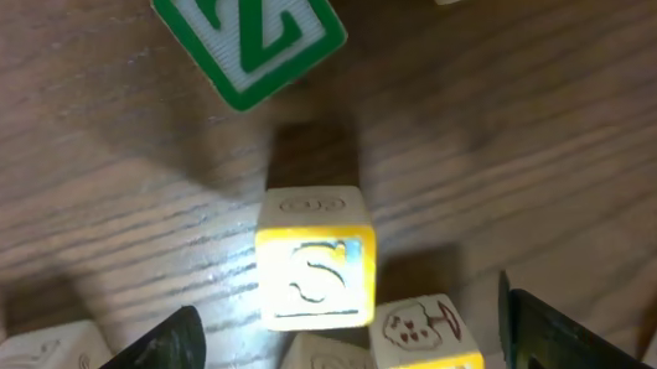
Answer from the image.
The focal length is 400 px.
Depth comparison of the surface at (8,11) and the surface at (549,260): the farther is the surface at (549,260).
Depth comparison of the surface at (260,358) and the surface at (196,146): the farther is the surface at (260,358).
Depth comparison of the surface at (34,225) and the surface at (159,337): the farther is the surface at (34,225).
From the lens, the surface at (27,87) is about 4 in away.
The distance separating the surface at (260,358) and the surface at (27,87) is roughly 4 in.
